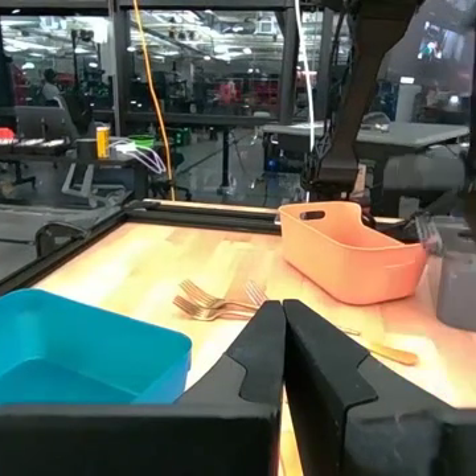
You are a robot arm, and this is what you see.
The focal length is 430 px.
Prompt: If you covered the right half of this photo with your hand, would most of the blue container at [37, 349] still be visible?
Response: yes

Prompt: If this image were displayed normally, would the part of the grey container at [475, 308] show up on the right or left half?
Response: right

